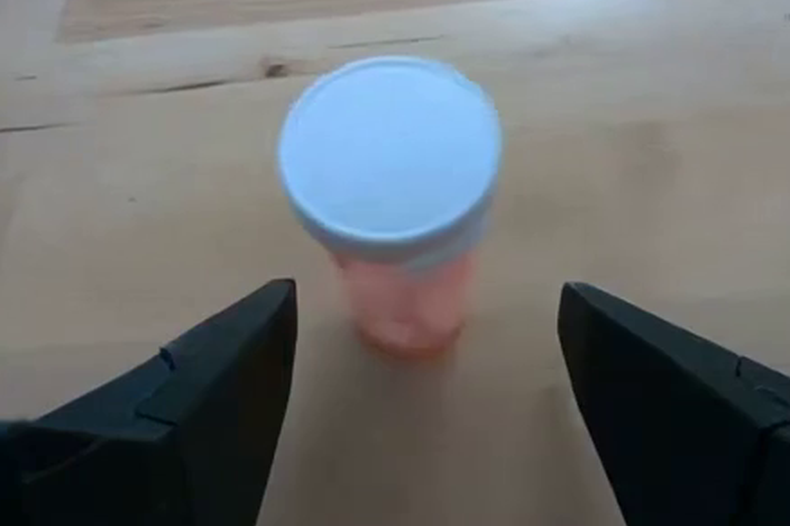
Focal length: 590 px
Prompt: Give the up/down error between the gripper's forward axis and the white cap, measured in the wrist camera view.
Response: Jog 3.9 cm up.

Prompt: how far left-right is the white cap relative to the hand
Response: Approximately 0.9 cm to the left.

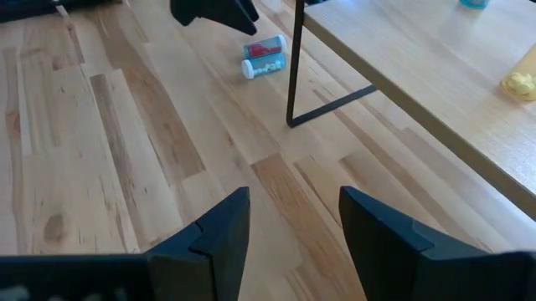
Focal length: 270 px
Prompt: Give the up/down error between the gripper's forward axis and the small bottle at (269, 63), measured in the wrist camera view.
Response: Jog 3.5 cm up.

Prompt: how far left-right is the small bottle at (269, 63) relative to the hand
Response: Approximately 1.8 cm to the left.

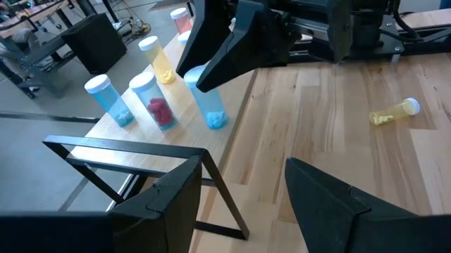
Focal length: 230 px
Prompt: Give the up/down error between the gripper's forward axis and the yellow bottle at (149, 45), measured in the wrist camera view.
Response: Jog 5.6 cm up.

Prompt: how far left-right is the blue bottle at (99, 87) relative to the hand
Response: Approximately 14.5 cm to the left.

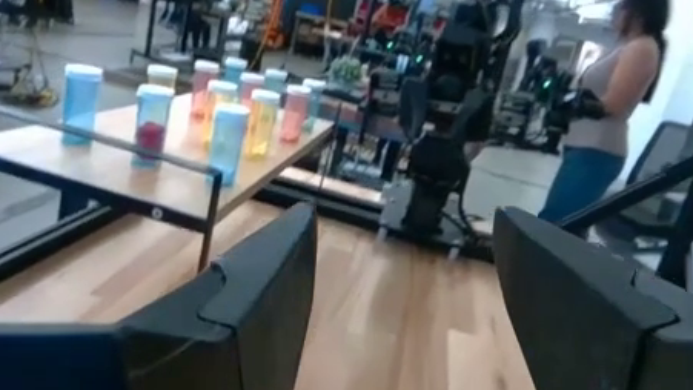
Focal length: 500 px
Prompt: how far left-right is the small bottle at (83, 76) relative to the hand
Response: Approximately 22.8 cm to the left.

